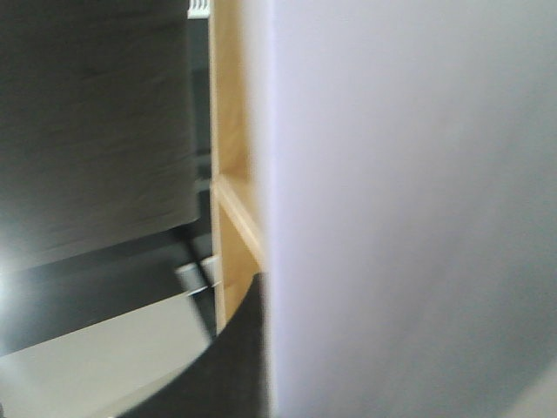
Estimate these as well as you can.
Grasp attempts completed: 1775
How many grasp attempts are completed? 1775 grasp attempts have been completed.
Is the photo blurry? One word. Yes
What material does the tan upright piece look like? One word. Wood
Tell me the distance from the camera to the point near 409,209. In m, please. 0.102 m
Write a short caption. A blurry, pale surface fills the right side, beside a light wooden frame and a dark grey panel.
